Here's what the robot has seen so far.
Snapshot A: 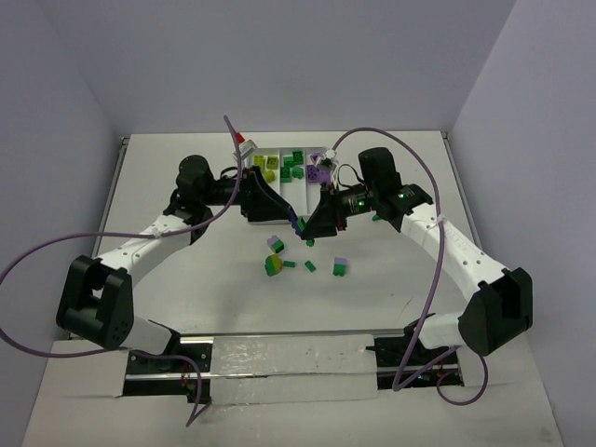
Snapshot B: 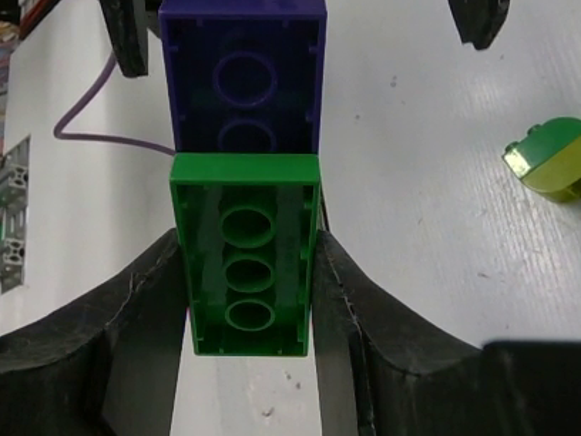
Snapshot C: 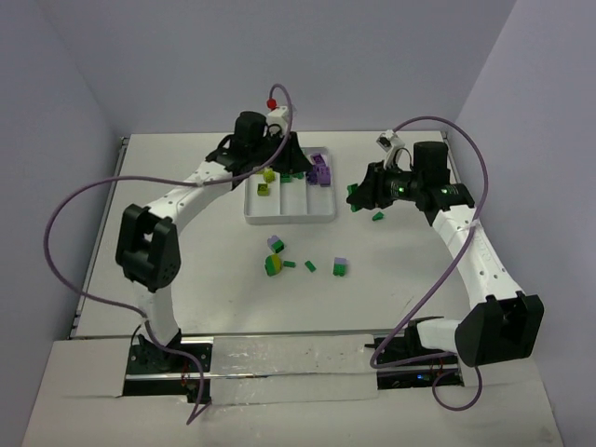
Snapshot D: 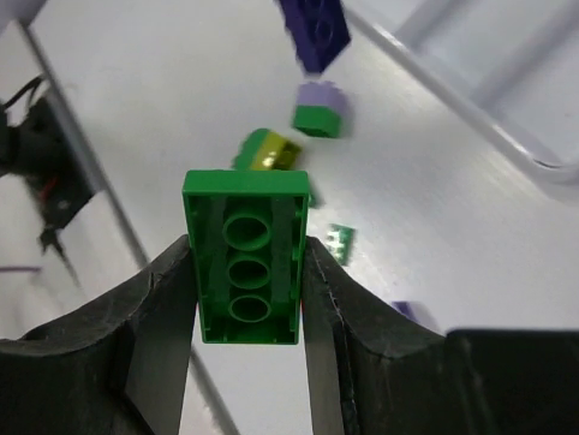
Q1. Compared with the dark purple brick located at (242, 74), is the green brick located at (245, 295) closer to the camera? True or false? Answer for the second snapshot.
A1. False

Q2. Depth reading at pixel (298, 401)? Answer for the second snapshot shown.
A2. 43.9cm, roughly.

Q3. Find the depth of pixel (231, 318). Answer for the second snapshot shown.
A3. Looks like 14.8cm.

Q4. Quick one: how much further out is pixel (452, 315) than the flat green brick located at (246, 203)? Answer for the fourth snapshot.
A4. Estimated 22.7cm.

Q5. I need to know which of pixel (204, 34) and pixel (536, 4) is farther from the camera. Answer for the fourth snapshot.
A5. Pixel (204, 34) is the more distant one.

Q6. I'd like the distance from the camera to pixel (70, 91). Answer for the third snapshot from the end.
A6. It's roughly 80.7cm from the lens.

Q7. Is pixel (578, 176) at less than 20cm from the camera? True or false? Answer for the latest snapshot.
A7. False

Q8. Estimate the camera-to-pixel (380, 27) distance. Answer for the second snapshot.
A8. Somewhere near 45.4cm.

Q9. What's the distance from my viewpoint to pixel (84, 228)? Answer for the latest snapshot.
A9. I'd estimate 56.2cm.

